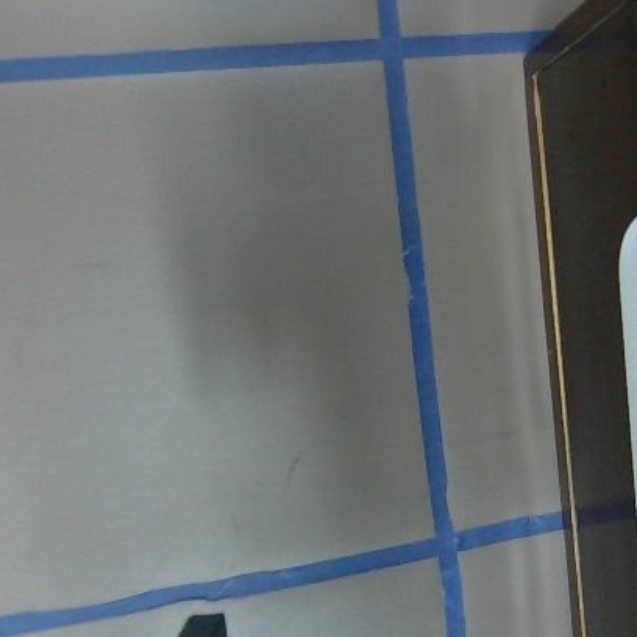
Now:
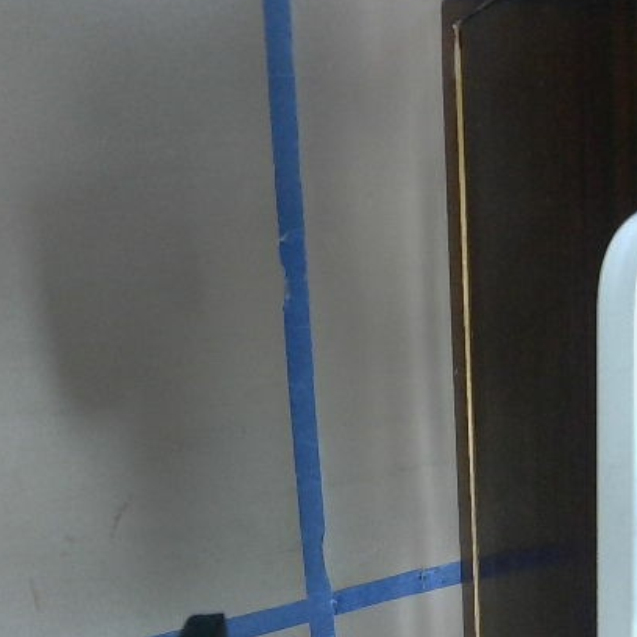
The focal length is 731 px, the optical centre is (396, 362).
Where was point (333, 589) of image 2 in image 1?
[456, 530]
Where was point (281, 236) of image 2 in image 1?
[405, 251]
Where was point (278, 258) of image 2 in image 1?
[403, 268]
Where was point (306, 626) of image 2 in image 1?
[436, 560]
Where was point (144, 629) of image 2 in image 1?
[312, 556]
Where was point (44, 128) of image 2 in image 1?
[234, 185]
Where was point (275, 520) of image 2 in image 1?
[408, 473]
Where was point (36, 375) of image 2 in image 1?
[233, 363]
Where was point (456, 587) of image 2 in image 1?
[559, 533]
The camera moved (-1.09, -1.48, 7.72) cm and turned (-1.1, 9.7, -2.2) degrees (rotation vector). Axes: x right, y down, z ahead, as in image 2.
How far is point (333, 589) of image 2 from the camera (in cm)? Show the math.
Same point in image 1: (456, 530)
Lens distortion: small
Without the rotation = (456, 530) rotated by (1.1, -9.7, 2.2) degrees = (326, 515)
Disparity in y = 515 - 589 = -74 px
Pixels from centre = 515 - 362 = 153 px
Depth = (focal length * move down - pixels from centre * move ahead) / disparity = (731 * (-1.48) - 153 * 7.72) / (-74) = (-1081.88 - 1181.16) / (-74) = -2263.04 / (-74) = 30.6 cm
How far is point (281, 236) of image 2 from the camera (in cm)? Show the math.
Same point in image 1: (405, 251)
Lens distortion: small
Without the rotation = (405, 251) rotated by (1.1, -9.7, 2.2) degrees = (285, 233)
Disparity in x = 285 - 281 = 4 px, too small to triangulate
Estimated depth ~ 27.4 cm
